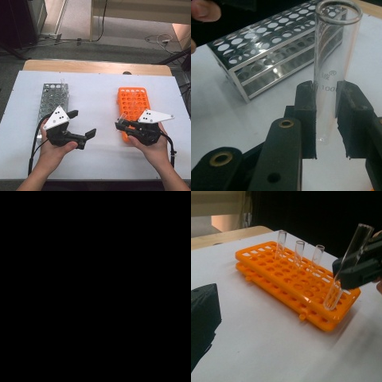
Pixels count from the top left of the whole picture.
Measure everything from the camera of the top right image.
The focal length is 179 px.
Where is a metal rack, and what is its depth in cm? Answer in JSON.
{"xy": [275, 45], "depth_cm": 27.2}
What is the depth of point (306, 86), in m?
0.098
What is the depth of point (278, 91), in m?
0.307
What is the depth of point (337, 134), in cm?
23.9
